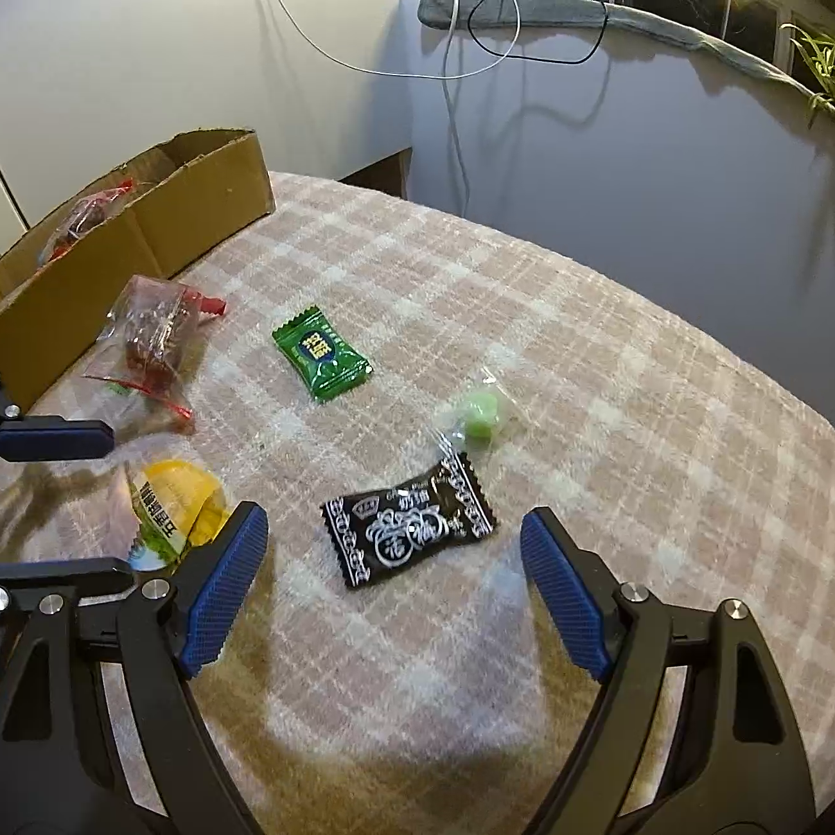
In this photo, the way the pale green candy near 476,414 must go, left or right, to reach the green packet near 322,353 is left.
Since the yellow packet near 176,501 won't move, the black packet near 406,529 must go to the left in the image to meet it.
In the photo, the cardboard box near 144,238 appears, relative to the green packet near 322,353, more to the left.
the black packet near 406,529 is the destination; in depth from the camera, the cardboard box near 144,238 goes closer
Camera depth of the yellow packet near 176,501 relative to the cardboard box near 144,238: closer.
